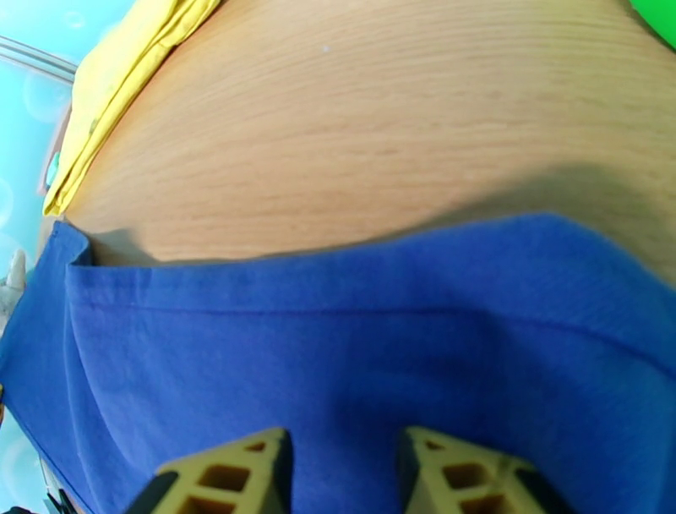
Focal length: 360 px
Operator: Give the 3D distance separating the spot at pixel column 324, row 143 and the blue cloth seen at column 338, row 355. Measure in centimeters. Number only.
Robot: 7.5
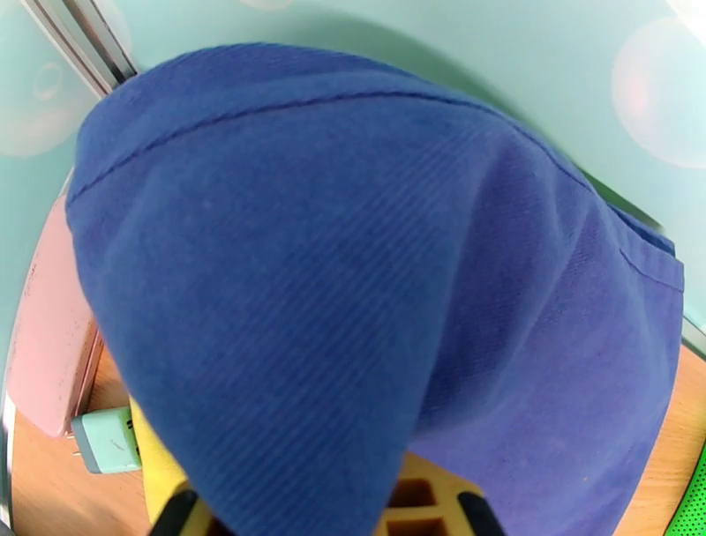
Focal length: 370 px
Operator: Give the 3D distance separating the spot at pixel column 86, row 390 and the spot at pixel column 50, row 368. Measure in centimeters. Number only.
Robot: 3.0
